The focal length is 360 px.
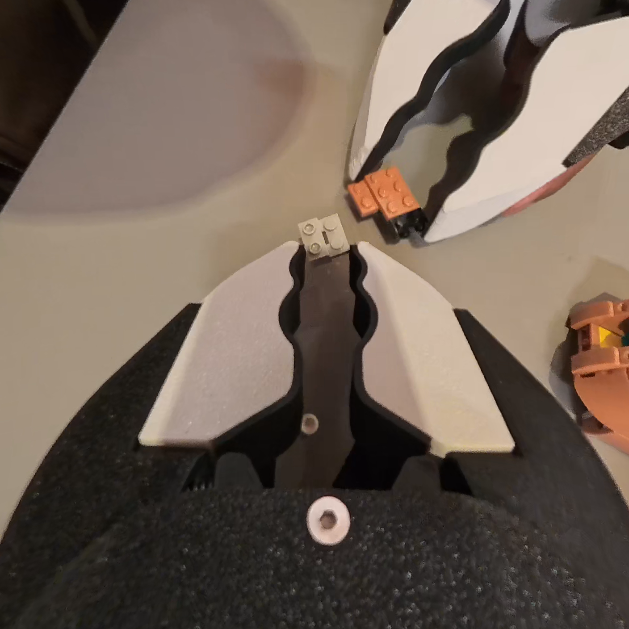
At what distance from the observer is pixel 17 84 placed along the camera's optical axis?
162 millimetres

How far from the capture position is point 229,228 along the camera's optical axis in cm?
17.3

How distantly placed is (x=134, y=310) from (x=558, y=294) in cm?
19.6

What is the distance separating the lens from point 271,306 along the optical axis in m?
0.096

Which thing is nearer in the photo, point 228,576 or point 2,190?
point 228,576

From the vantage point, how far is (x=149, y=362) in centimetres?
8.1

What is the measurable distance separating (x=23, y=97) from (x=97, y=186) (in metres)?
0.053

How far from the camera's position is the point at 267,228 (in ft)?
0.568

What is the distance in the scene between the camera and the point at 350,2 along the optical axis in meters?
0.196

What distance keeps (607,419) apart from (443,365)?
101 mm

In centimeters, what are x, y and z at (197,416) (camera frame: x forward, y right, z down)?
(7.1, -2.2, 1.8)

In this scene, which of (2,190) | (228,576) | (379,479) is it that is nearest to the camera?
(228,576)

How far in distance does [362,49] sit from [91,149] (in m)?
0.159

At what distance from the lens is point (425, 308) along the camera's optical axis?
9.5 centimetres

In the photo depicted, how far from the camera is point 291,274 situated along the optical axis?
107 millimetres

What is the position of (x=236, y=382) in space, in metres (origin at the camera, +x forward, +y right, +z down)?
(0.077, -0.016, 0.013)

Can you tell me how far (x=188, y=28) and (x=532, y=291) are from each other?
0.782ft

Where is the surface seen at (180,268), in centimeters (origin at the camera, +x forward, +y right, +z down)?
(17.0, -6.3, -2.4)

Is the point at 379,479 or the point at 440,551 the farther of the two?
the point at 379,479

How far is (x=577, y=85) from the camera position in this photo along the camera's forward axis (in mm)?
101

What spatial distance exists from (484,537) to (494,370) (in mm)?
36

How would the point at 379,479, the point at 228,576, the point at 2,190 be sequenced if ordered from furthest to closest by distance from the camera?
1. the point at 2,190
2. the point at 379,479
3. the point at 228,576
